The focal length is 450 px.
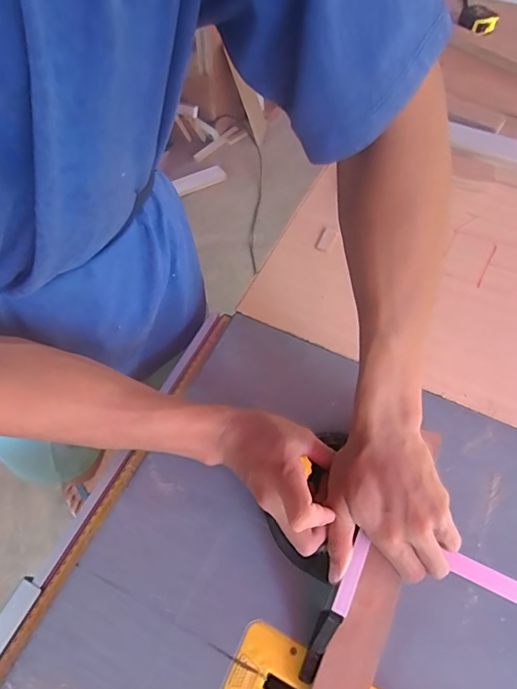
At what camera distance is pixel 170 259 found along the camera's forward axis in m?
0.52

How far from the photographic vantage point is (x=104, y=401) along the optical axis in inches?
15.34

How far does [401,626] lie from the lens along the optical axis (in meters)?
0.41

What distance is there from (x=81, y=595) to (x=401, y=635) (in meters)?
0.29

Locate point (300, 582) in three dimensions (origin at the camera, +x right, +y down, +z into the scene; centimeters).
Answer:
(3.9, 22.0, 41.8)

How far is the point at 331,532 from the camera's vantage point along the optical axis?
0.38m

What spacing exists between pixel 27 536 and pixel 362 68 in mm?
1300

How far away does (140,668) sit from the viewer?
38.3cm

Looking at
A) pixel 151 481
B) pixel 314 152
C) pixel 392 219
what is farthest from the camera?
pixel 151 481

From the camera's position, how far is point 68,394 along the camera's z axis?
0.37 meters

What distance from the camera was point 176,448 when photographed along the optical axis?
427mm

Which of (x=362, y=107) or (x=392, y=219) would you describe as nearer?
(x=362, y=107)

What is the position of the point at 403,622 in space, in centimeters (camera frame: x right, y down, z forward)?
(13.2, 25.2, 40.9)

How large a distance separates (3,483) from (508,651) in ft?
3.88

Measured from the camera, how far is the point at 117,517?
1.471 feet

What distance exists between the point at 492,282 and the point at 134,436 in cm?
50.0

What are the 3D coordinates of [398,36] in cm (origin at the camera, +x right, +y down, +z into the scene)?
(7.5, -16.4, 24.1)

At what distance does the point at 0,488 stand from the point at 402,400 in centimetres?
116.8

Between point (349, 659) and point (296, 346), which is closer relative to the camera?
point (349, 659)

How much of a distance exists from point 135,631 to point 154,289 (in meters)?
0.33

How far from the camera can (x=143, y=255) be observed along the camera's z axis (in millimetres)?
481

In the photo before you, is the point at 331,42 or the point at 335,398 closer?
the point at 331,42

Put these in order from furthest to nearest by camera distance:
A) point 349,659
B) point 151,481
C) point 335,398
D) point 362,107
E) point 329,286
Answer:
point 329,286 > point 335,398 > point 151,481 > point 349,659 > point 362,107
